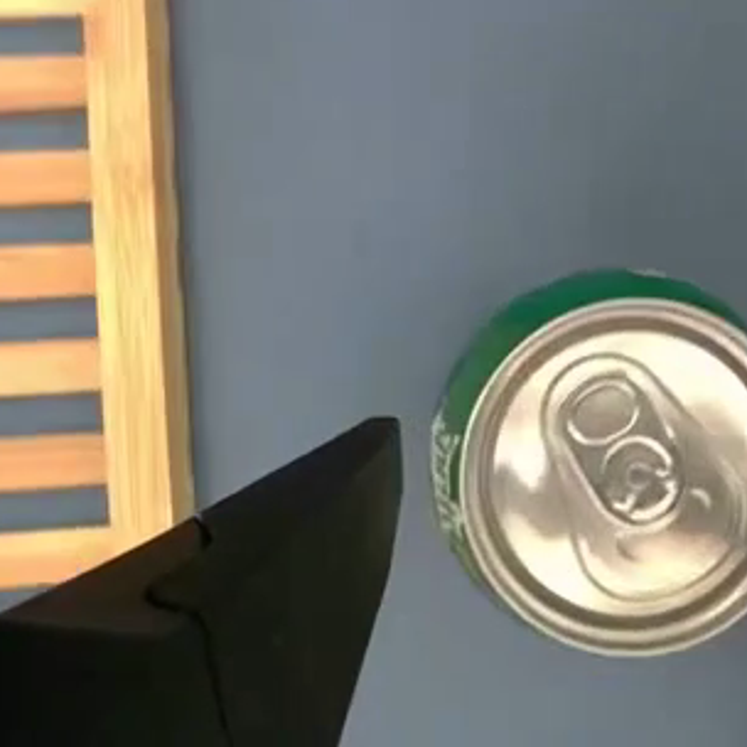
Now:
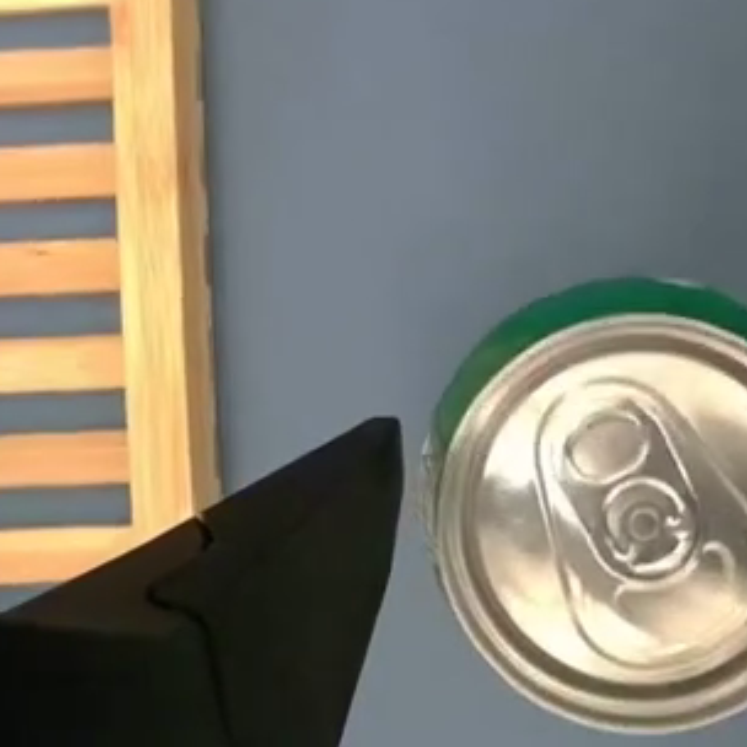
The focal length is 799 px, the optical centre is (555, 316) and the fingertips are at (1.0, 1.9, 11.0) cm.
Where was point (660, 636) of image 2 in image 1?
[651, 573]
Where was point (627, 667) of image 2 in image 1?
[623, 600]
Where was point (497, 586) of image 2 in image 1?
[510, 535]
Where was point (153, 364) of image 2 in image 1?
[130, 367]
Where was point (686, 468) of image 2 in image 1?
[671, 428]
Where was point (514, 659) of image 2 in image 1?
[526, 599]
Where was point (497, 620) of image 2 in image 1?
[510, 566]
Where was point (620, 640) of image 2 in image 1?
[618, 577]
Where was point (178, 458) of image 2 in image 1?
[155, 458]
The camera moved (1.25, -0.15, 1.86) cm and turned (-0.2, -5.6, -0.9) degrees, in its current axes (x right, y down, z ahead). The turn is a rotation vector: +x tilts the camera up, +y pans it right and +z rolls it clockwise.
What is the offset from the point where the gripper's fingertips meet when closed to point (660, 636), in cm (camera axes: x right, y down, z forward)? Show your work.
Match in image 1: (651, 573)
Lens distortion: small
With the camera's turn undone = (651, 573) rotated by (0.2, 5.6, 0.9) degrees = (727, 576)
Disparity in x = 727 - 660 = 67 px
Pixels from centre = 727 - 555 = 172 px
Depth = (focal length · move right - pixels from centre · move ahead) / disparity = (799 · 1.25 - 172 · 1.86) / 67 = (998.75 - 319.92) / 67 = 678.83 / 67 = 10.1 cm
Right of the camera = (x - centre x) · depth / focal length = (660 - 555) · 10.1 / 799 = 1.3 cm
Down from the camera = (y - centre y) · depth / focal length = (636 - 316) · 10.1 / 799 = 4.0 cm
From the fingertips = (right, down, depth) - fingertips = (1.3, 4.0, 10.1) - (1.0, 1.9, 11.0) = (0.3, 2.1, -0.9) cm
Would closing now pinch that exact spot? maybe
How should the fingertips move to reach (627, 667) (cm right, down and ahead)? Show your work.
Match in image 1: (623, 600)
Lens distortion: small
With the camera's turn undone = (623, 600) rotated by (0.2, 5.6, 0.9) degrees = (698, 602)
Disparity in x = 698 - 627 = 71 px
Pixels from centre = 698 - 555 = 143 px
Depth = (focal length · move right - pixels from centre · move ahead) / disparity = (799 · 1.25 - 143 · 1.86) / 71 = (998.75 - 265.98) / 71 = 732.77 / 71 = 10.3 cm
Right of the camera = (x - centre x) · depth / focal length = (627 - 555) · 10.3 / 799 = 0.9 cm
Down from the camera = (y - centre y) · depth / focal length = (667 - 316) · 10.3 / 799 = 4.5 cm
From the fingertips = (right, down, depth) - fingertips = (0.9, 4.5, 10.3) - (1.0, 1.9, 11.0) = (-0.1, 2.6, -0.7) cm
Would closing now pinch that exact spot? no
